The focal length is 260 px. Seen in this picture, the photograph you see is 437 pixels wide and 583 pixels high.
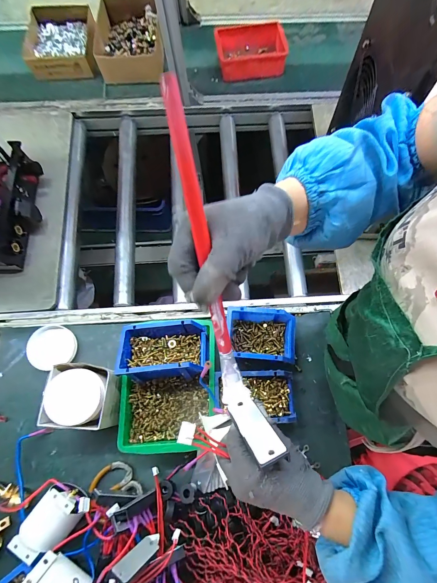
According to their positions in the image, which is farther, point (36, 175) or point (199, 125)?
point (199, 125)

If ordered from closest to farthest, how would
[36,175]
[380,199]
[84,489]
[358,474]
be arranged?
[358,474]
[380,199]
[84,489]
[36,175]

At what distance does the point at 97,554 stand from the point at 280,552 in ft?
1.141

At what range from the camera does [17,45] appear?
93.3 centimetres

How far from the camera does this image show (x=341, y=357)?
433 millimetres

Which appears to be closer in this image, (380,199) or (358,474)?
(358,474)

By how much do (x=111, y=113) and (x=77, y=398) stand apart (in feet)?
2.604

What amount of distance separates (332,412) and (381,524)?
1.149 ft

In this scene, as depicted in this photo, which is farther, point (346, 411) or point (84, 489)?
point (84, 489)

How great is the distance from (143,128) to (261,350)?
29.83 inches

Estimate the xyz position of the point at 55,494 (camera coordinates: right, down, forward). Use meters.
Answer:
(-0.282, 0.361, 0.434)

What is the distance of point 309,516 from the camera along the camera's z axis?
0.708 feet

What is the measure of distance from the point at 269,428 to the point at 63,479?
1.668ft

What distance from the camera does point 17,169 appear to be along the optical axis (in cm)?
71.1

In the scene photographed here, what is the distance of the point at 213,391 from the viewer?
0.483 meters

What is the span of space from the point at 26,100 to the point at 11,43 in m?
0.195

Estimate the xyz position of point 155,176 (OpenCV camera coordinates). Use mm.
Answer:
(-279, -502, 1377)

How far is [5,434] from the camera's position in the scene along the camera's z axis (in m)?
0.547

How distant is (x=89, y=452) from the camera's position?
0.523 metres

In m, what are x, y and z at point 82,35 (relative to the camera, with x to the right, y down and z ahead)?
(-0.370, -0.697, 0.922)

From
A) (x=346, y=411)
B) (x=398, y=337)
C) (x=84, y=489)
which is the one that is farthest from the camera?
(x=84, y=489)

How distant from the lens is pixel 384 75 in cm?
47.7

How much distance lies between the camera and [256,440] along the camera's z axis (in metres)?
0.234
